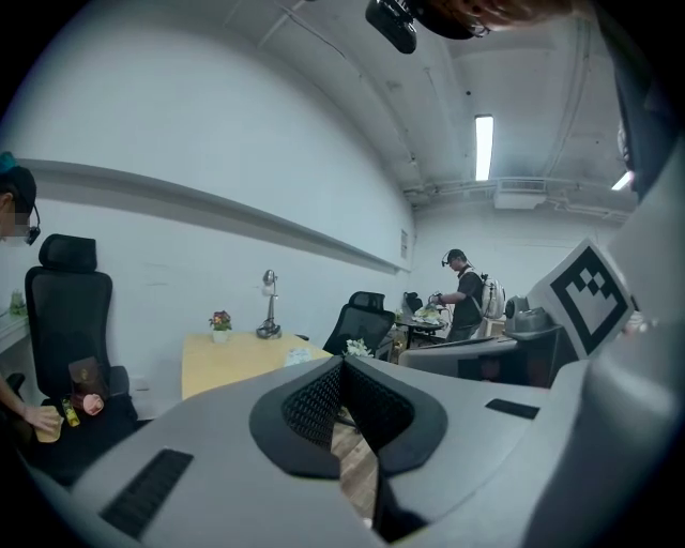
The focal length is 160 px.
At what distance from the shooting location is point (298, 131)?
1077 millimetres

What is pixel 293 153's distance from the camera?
108.1cm

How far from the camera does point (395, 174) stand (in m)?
2.754

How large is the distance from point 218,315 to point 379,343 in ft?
3.315

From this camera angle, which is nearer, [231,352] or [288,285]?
[231,352]

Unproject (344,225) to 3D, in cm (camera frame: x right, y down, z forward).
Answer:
(1.2, -51.9, 163.9)

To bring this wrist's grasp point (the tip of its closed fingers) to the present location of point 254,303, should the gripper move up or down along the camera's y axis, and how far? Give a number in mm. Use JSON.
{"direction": "down", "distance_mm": 152}

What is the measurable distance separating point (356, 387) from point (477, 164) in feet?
10.015

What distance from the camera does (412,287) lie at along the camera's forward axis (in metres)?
3.681

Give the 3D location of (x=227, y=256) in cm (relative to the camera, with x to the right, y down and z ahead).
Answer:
(-74.7, -12.1, 91.2)

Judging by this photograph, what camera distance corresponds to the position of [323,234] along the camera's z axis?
1438 millimetres

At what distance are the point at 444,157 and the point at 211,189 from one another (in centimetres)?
328.8

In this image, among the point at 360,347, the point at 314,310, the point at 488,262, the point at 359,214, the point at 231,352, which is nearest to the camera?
the point at 231,352

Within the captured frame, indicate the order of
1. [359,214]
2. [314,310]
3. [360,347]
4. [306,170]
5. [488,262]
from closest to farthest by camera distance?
[360,347] < [306,170] < [314,310] < [359,214] < [488,262]

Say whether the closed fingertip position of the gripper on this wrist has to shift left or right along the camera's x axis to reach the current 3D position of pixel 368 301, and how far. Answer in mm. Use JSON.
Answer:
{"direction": "right", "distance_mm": 217}

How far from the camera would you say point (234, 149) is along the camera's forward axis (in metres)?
0.733

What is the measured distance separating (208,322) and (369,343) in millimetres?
1099

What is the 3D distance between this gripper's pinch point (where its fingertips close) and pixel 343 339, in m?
1.257

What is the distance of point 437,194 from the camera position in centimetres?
295.2

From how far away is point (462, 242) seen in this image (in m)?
3.158

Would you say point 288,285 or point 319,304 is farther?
point 319,304

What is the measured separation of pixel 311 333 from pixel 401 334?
2.128m

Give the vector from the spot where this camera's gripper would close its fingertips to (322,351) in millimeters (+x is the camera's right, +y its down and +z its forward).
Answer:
(-109, 331, 649)

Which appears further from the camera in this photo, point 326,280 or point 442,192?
point 442,192

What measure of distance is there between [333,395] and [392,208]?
3017mm

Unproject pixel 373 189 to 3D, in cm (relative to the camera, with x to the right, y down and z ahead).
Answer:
(42.7, -121.2, 212.1)

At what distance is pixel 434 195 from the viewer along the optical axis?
3128mm
